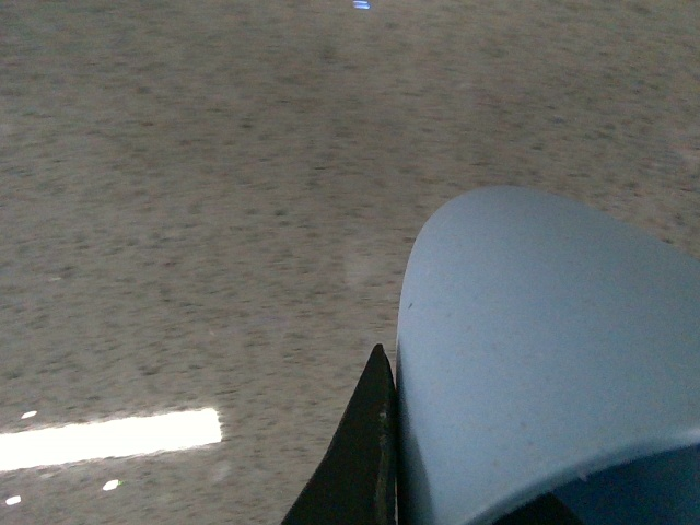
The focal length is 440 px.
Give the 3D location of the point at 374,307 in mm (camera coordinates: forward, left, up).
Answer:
(201, -11, -18)

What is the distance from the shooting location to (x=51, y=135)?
17.8 centimetres

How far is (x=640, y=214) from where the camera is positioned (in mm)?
206

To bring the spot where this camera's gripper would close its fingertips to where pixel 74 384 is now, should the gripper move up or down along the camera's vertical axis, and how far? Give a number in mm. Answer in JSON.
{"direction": "down", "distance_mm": 30}

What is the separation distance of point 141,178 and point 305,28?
0.309 ft

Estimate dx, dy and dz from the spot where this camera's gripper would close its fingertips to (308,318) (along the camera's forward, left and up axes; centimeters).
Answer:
(9.7, 2.7, -0.1)

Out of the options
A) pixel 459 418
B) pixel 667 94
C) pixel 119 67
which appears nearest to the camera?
pixel 459 418

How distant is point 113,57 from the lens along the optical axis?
0.177 m

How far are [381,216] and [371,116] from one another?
44 mm

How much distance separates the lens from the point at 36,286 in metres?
0.185

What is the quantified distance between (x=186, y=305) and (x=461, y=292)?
14.4cm

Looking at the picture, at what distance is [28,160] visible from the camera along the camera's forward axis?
0.585 feet

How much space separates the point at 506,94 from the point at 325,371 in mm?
150

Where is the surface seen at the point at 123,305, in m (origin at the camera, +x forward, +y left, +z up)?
(0.189, 0.099, -0.016)

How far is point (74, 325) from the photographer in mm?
188

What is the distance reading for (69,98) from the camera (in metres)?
0.177

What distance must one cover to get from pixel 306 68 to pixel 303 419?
0.515ft

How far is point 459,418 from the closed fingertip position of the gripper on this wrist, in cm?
3.8

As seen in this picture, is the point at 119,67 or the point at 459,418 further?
the point at 119,67

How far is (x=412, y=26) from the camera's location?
0.618 ft

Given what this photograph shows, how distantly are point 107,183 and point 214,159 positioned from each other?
4.6 centimetres

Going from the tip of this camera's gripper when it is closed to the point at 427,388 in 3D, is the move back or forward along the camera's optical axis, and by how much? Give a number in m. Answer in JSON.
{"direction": "back", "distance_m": 0.028}

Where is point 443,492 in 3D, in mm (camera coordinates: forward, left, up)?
(61, -13, -32)

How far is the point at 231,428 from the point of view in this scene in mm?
201

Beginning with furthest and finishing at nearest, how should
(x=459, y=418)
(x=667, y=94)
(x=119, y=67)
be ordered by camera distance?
(x=667, y=94)
(x=119, y=67)
(x=459, y=418)

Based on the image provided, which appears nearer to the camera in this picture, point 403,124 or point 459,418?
point 459,418
